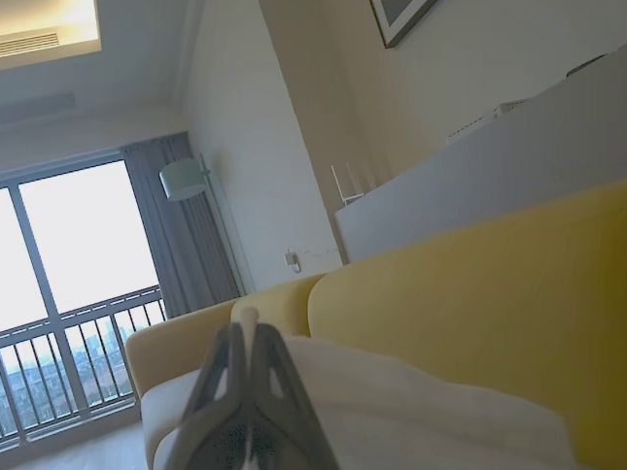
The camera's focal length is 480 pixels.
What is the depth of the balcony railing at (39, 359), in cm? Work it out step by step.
Actual size ≈ 82.0 cm
Opposite edges: (29, 323), (59, 424)
Size in the image = √((59 − 29)² + (424 − 323)²) = 105 px
Depth = focal length × actual size / size in the image = 480 × 82.0 / 105 = 374.9 cm
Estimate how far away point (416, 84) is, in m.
1.604
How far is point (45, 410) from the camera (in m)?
3.643
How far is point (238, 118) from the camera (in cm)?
256.4
